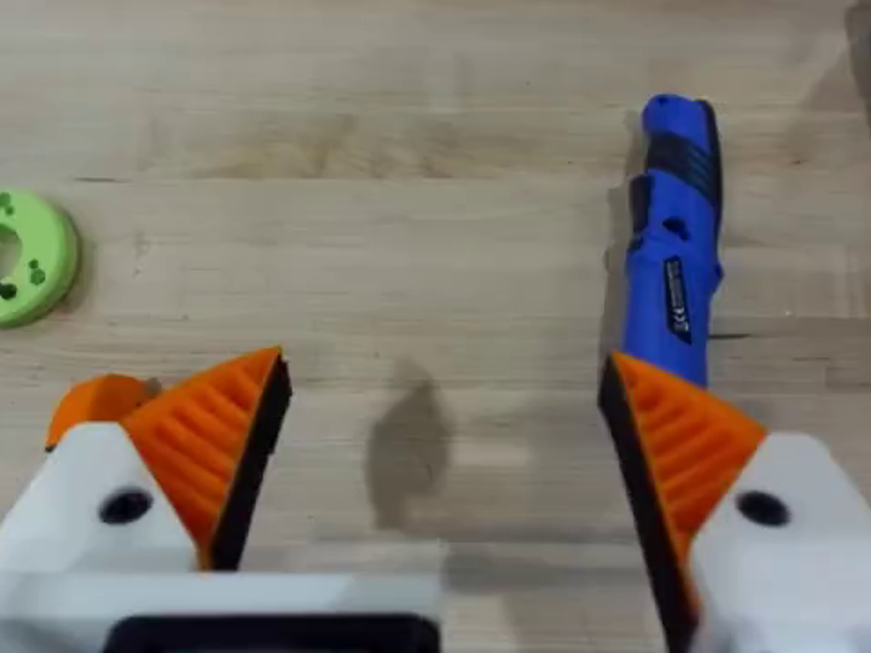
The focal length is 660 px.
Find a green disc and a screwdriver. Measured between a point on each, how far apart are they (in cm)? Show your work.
Green disc: pixel (0, 258), depth ≈ 42.6 cm
Screwdriver: pixel (668, 236), depth ≈ 38.3 cm
Difference in the image plane ≈ 41.4 cm
Depth difference = 42.6 − 38.3 = 4.3 cm
Straight-line distance = √(difference in the image plane² + depth difference²) = √(41.4² + 4.3²) = 41.6 cm
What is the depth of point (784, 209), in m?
0.425
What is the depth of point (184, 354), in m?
0.416
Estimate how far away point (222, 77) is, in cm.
45.2
